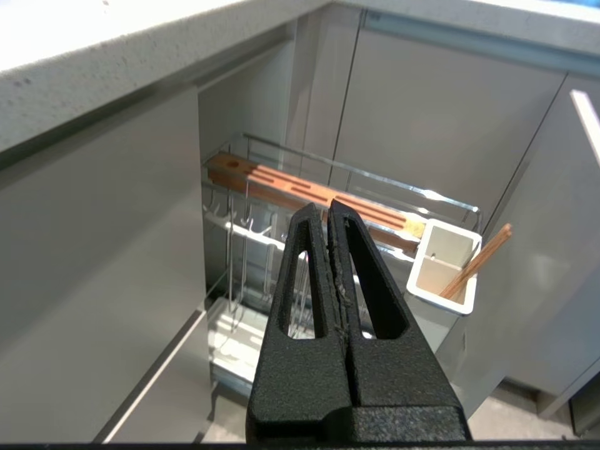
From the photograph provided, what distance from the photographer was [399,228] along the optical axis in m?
0.585

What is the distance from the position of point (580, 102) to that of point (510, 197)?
8.42 inches

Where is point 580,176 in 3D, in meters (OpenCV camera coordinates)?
(0.280, -0.048, 0.412)

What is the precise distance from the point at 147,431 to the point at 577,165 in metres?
0.638

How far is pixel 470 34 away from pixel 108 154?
52.8 centimetres

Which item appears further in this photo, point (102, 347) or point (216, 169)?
point (216, 169)

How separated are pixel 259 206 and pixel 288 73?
21.9 cm

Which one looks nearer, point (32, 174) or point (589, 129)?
point (32, 174)

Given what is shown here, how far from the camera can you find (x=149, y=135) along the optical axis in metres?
0.368

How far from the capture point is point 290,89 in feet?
2.202

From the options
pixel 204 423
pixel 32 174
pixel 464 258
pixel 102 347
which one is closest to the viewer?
pixel 32 174

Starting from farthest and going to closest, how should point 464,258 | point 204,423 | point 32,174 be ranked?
point 204,423
point 464,258
point 32,174

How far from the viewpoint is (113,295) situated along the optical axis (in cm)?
39.6

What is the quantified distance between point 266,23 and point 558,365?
89.2cm

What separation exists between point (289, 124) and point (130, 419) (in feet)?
1.679

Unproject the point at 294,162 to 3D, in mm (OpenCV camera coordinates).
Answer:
(-13, -121, 787)

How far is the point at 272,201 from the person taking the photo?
25.25 inches

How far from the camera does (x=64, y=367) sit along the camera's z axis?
357 millimetres

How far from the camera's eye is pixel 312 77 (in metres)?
0.706

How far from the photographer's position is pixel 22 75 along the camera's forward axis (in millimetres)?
214

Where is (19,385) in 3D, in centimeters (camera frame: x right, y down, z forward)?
(-22.4, 12.8, 31.4)

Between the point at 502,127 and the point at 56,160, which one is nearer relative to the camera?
the point at 56,160

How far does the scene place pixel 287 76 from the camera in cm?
66.0
